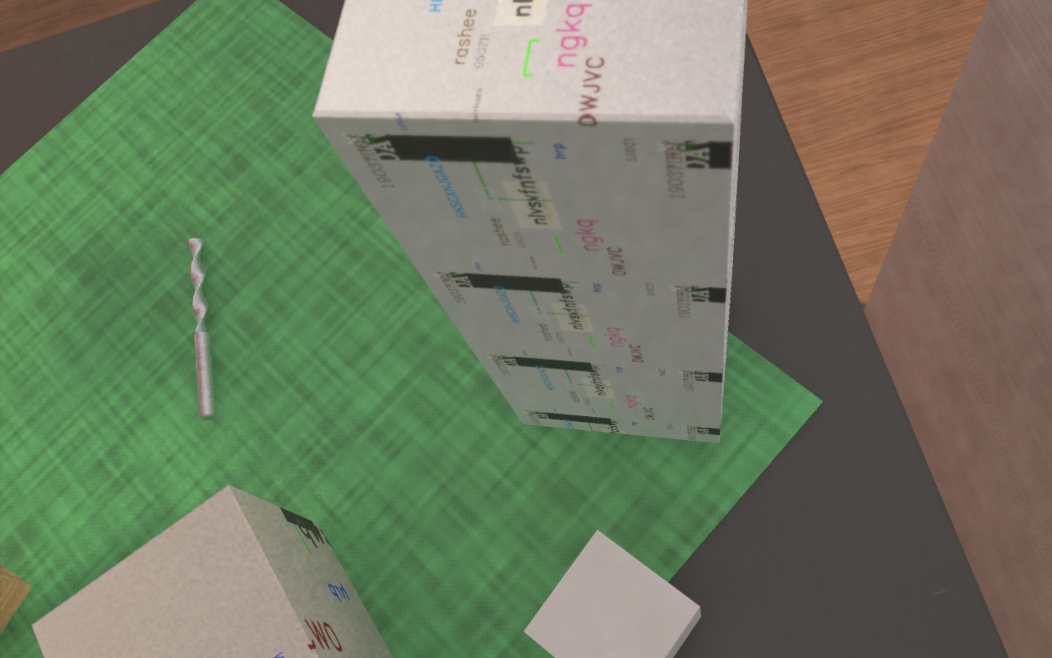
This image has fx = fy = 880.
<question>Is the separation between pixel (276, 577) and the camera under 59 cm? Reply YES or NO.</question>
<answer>YES</answer>
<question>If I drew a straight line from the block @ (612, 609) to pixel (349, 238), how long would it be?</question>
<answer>19.5 cm</answer>
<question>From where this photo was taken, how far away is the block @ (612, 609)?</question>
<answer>26.2 cm</answer>
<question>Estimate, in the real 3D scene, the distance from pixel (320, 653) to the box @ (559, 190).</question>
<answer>15.6 cm</answer>
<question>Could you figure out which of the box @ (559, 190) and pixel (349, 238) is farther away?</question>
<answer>pixel (349, 238)</answer>
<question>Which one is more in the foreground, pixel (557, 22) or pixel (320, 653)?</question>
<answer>pixel (557, 22)</answer>
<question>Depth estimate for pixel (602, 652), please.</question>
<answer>25.8 cm</answer>
